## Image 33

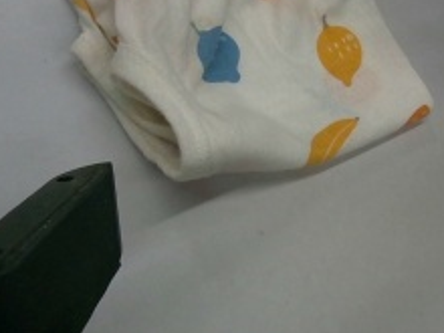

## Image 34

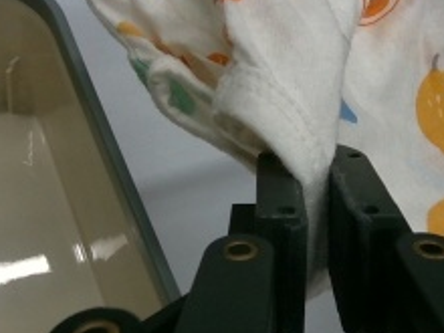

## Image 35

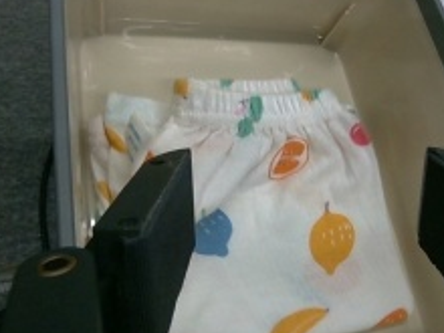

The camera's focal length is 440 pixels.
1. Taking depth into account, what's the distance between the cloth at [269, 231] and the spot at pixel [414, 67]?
12.5 centimetres
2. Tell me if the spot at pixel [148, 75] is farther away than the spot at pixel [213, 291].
yes
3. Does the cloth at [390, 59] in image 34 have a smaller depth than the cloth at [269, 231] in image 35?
yes
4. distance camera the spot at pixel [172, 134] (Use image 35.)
22.6 centimetres
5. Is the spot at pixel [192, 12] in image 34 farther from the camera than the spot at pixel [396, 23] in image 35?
no
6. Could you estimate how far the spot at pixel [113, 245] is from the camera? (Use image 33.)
9.5 centimetres
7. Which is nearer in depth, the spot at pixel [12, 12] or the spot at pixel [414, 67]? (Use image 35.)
the spot at pixel [414, 67]
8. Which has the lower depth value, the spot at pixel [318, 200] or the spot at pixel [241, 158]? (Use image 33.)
the spot at pixel [241, 158]
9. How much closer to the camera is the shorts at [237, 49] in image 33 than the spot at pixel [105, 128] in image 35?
3.4 centimetres
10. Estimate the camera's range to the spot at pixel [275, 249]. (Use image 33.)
17.5 centimetres
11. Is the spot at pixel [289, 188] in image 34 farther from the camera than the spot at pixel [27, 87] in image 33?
no
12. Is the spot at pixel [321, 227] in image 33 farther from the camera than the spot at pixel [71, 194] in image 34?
no
